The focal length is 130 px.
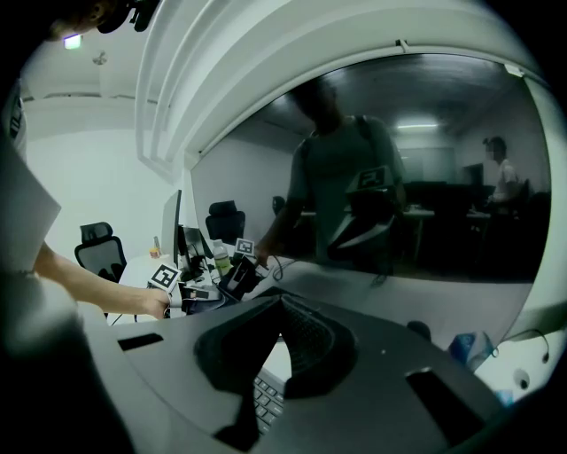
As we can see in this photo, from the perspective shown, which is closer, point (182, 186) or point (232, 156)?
point (232, 156)

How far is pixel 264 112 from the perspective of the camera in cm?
13.8

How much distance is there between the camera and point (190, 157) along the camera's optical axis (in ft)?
3.680

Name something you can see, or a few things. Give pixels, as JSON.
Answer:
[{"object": "screen", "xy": [399, 178]}]

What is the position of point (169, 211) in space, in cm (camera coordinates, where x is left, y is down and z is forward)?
(54.9, -8.5, 52.5)

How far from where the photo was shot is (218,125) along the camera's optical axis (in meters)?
0.820

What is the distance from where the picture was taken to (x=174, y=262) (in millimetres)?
418

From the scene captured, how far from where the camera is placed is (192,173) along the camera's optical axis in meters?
0.307

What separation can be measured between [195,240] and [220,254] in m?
0.719

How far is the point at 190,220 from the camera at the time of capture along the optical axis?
3.791ft

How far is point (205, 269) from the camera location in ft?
2.431

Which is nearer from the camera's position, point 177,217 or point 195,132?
point 177,217

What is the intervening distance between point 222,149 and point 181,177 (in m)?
1.451

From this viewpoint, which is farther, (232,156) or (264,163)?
(232,156)

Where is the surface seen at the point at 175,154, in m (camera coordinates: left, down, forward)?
(1.406, -0.968, 1.325)

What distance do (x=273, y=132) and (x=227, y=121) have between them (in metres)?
1.039

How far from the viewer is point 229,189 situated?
21.4cm

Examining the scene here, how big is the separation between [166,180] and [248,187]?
2164 millimetres
